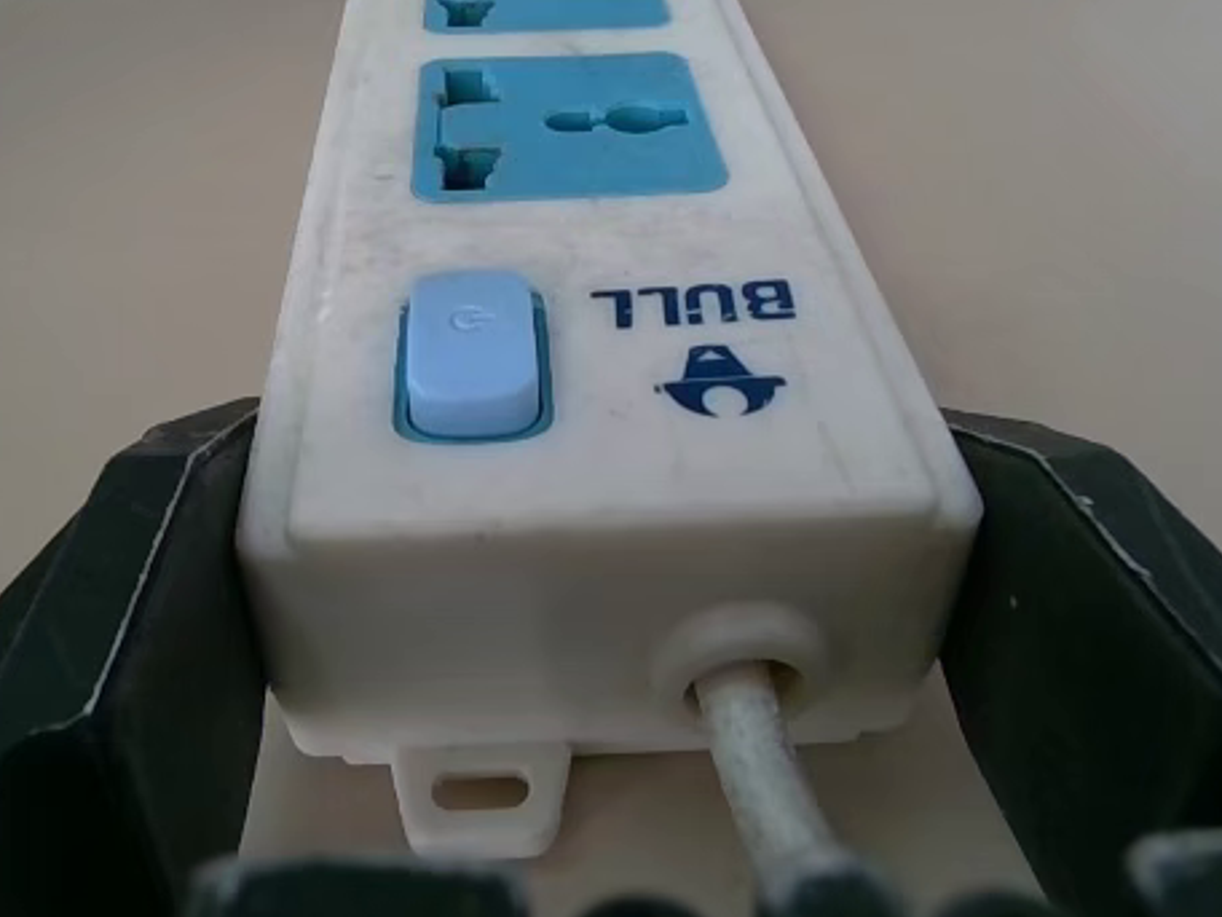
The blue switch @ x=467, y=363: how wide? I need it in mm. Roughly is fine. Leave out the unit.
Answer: 12
